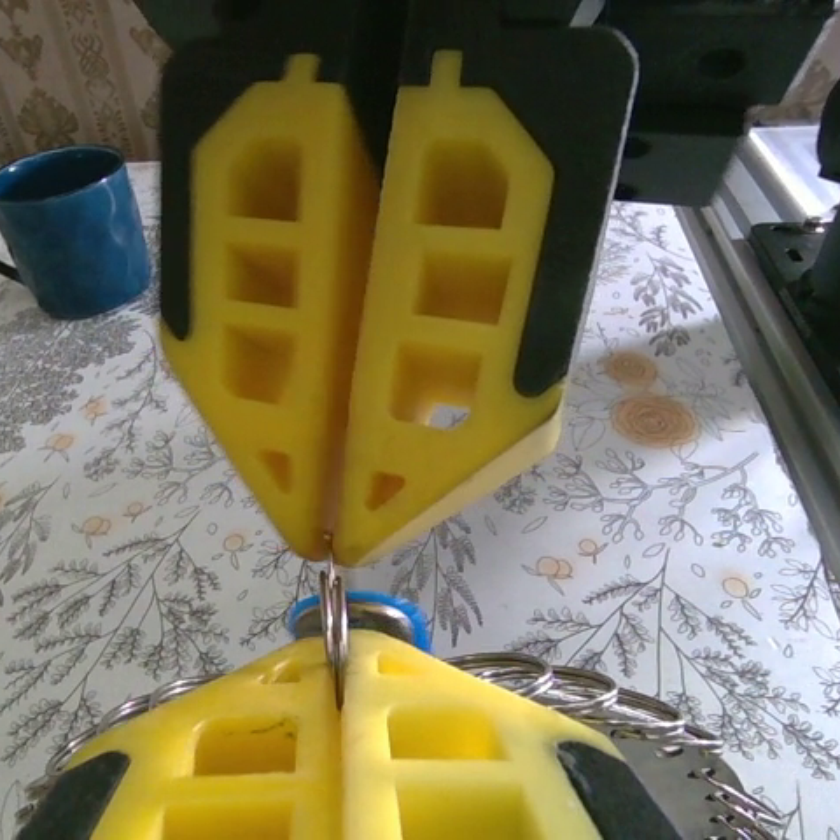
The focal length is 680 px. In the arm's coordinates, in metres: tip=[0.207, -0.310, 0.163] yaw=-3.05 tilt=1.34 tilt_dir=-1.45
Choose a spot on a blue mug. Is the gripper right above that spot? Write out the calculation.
Blue mug: pixel (65, 210)
Spot straight below the gripper: below the picture
Error right in the picture: about -0.164 m
Error up in the picture: about 0.332 m
Picture right, in the arm's axes = (cos(yaw), sin(yaw)) = (cos(-3.05), sin(-3.05)) = (-0.996, -0.091)
Picture up, in the arm's axes = (-sin(yaw), cos(yaw)) = (0.091, -0.996)
Move = error right * picture right + error up * picture up = -0.164 * (-0.996, -0.091) + 0.332 * (0.091, -0.996) = (0.194, -0.316) m
New position = tip + move = (0.207, -0.310) + (0.194, -0.316) = (0.401, -0.626) m
Distance to move = sqrt(0.194^2 + (-0.316)^2) = 0.371 m
Lined up (within 0.02 m)? 0.371 >= 0.02, so no
